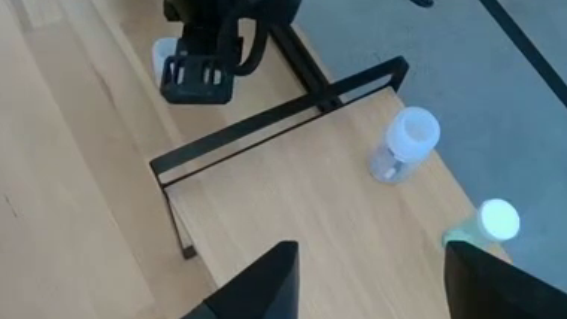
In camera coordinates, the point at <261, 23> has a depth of 15.1 inches.
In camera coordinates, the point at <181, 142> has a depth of 20.0 inches.
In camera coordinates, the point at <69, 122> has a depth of 19.8 inches.
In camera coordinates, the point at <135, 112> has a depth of 20.3 inches.
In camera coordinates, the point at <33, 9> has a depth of 21.7 inches.
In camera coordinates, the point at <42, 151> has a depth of 19.1 inches.
